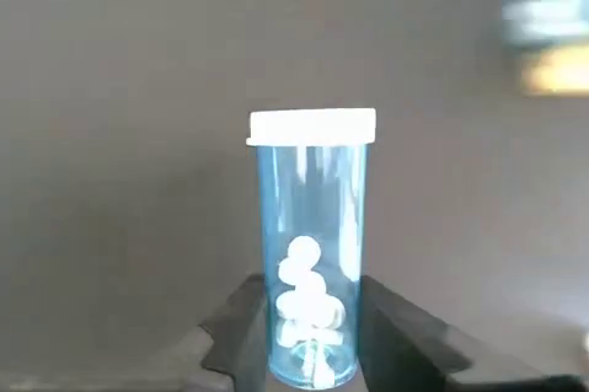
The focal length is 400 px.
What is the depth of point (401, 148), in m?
0.168
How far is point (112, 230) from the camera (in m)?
0.120
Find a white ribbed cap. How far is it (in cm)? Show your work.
Pixel: (303, 127)
Edges: (251, 127), (375, 127)
Size in pixels = 375 - 251 = 124 px
True size ~ 2.6 cm
Depth = focal length * true size / size in pixels = 400 * 2.6 / 124 = 8.4 cm
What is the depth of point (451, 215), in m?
0.184
